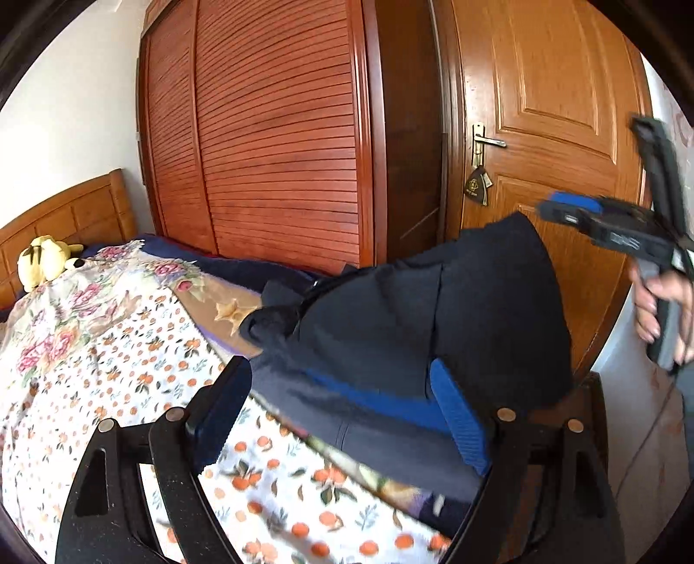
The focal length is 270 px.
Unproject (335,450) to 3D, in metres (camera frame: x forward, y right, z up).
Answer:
(0.297, -0.007, -0.203)

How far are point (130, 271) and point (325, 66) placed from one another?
2.980 feet

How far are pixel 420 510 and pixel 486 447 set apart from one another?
0.24 meters

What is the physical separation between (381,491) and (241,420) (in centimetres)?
22.8

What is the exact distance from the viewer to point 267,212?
69.5cm

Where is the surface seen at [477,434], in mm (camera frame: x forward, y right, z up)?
(70, 45, -47)

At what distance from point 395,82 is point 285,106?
0.26 m

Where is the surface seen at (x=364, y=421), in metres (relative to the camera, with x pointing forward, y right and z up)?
(0.264, 0.025, -0.140)

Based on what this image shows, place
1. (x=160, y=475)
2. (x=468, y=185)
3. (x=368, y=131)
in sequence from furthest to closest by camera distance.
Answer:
(x=468, y=185) > (x=368, y=131) > (x=160, y=475)

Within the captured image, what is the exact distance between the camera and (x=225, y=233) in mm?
858

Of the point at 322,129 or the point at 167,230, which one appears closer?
the point at 322,129

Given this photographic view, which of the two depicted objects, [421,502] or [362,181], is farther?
[362,181]

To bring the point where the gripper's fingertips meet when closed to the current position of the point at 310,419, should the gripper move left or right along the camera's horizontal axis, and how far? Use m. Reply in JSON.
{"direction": "left", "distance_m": 0.037}

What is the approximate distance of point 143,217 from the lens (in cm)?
139.6

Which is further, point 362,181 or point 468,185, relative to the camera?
point 468,185

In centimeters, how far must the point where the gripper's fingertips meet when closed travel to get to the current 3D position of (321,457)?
24.0

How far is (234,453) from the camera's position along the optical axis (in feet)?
0.99

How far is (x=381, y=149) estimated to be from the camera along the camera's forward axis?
0.44 metres

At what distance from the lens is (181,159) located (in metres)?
0.85

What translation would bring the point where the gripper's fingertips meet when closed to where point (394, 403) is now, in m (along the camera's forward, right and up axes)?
(0.126, 0.056, -0.081)

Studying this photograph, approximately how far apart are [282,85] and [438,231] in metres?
0.69

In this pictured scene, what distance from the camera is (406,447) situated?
0.764ft

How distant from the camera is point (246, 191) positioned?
707 mm

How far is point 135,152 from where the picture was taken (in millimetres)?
1215

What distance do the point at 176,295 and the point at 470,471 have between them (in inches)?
27.55

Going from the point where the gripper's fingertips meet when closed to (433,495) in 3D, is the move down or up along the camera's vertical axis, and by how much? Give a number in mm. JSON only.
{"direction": "down", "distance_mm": 191}

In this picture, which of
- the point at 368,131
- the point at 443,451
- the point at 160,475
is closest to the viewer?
the point at 160,475
